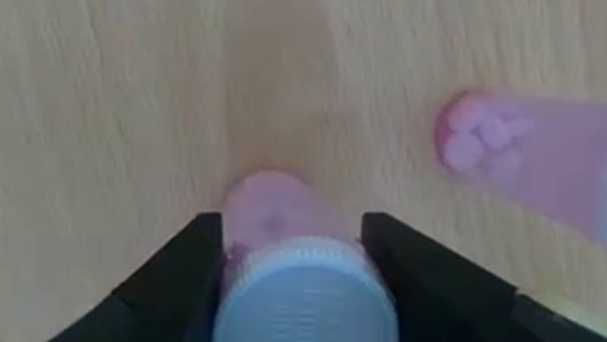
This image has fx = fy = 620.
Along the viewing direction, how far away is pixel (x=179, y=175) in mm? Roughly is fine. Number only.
134
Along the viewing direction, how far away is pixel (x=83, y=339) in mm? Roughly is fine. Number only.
65
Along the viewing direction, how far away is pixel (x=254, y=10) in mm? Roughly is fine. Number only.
130
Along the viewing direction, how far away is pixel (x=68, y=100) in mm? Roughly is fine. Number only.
123
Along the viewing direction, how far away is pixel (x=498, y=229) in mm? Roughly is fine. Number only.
159
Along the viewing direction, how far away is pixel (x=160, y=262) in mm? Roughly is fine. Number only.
87
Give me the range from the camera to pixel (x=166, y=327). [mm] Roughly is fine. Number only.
69
